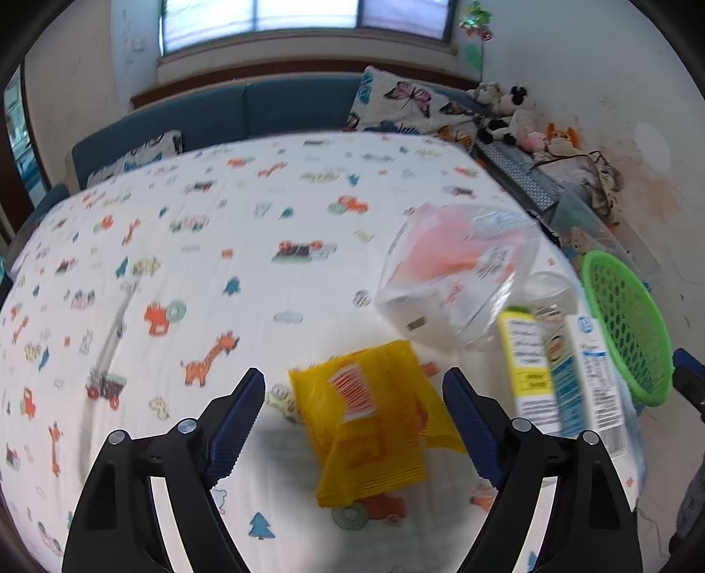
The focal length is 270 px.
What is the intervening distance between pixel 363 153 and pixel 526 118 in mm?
1083

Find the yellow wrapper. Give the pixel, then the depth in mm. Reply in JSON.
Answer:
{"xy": [369, 430], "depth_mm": 134}

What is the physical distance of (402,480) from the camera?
0.126m

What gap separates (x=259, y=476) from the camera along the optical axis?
0.133 metres

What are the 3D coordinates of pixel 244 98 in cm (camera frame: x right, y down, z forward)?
(-45.7, -86.1, 85.2)

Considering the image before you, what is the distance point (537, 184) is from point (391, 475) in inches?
44.44

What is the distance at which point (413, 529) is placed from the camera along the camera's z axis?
4.62 inches

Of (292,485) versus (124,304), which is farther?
(124,304)

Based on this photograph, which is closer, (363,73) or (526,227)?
(526,227)

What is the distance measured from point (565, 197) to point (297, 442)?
0.979 m

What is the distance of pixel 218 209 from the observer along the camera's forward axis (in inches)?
11.15

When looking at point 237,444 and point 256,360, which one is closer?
point 237,444

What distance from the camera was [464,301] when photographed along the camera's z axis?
0.160 m

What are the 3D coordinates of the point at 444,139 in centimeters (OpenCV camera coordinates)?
(40.2, -69.7, 98.1)

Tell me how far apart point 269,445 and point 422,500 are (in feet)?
0.334

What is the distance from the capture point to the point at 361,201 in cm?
30.5

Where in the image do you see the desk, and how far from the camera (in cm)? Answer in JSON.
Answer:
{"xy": [176, 273], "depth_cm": 22.2}

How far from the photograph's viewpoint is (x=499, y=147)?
3.201 feet

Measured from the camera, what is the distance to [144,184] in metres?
0.333
